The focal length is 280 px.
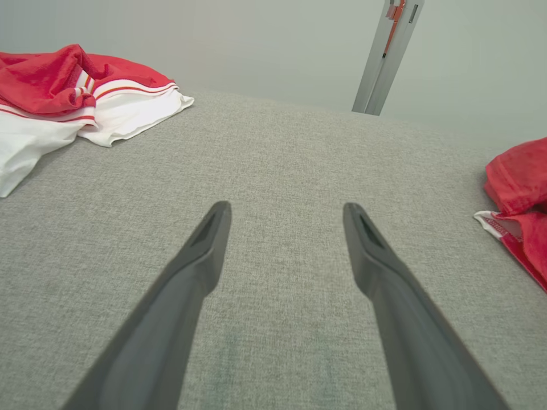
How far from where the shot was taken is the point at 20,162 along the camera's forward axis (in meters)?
0.21

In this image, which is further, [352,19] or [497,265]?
[352,19]

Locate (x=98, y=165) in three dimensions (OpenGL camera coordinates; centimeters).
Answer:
(-14.8, 3.3, -23.3)

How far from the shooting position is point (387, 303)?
6.9cm

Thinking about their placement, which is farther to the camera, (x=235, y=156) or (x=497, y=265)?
(x=235, y=156)

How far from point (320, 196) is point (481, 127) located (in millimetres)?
717

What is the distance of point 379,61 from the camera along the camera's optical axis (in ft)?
2.04

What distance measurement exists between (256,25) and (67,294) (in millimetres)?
626

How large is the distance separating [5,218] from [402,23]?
0.72 metres

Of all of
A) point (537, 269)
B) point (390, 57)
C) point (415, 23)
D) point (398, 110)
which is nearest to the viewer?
point (537, 269)

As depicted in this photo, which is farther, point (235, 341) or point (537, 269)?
point (537, 269)

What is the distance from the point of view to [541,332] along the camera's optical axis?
17.0 centimetres

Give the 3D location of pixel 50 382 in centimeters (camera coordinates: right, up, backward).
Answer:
(-10.5, -8.4, -12.9)

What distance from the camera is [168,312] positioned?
0.07 meters

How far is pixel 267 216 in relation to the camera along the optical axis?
0.693 ft

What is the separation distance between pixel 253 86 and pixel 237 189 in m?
0.53

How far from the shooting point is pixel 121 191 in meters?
0.21

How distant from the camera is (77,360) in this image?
136mm

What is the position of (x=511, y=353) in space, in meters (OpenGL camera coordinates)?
(0.142, -0.089, -0.160)

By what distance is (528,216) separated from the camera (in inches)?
8.30

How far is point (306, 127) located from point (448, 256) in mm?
205

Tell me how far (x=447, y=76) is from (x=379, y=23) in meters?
0.21

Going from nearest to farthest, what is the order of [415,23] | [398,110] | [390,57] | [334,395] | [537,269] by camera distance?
1. [334,395]
2. [537,269]
3. [415,23]
4. [390,57]
5. [398,110]
